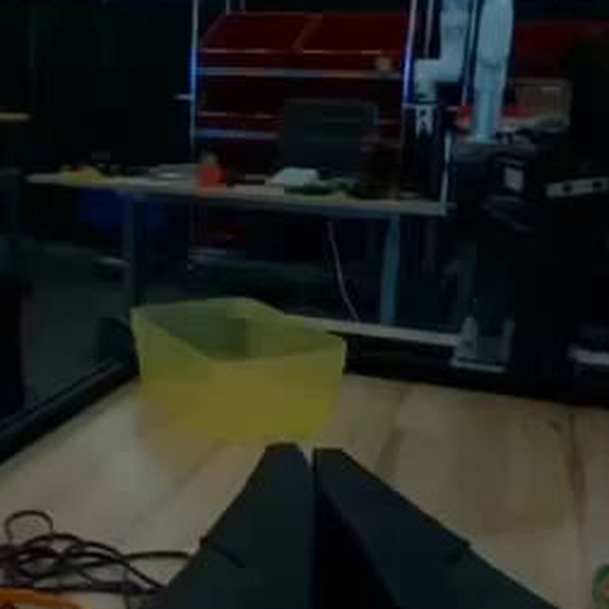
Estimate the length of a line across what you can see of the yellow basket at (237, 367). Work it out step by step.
Physical span ≈ 17.9 cm
Opposite edges: (140, 369), (340, 369)
Apparent span = 340 − 140 = 200 px
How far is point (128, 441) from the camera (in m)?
0.598
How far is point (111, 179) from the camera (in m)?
2.980
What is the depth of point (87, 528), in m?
0.477
